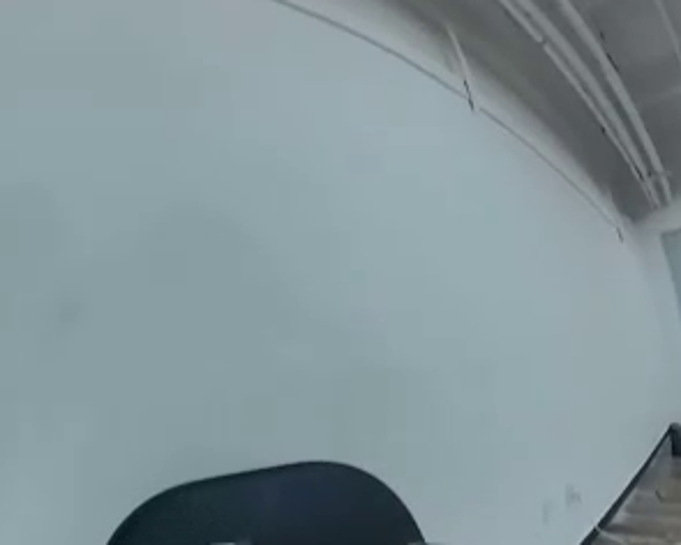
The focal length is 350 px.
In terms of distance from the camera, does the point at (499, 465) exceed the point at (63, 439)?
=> yes
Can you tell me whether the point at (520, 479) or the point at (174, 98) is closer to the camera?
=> the point at (174, 98)
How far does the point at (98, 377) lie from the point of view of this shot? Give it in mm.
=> 442 millimetres
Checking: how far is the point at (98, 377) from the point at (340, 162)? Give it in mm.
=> 732 millimetres
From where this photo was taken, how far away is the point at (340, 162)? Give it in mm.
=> 912 millimetres
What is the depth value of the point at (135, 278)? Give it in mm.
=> 533 millimetres
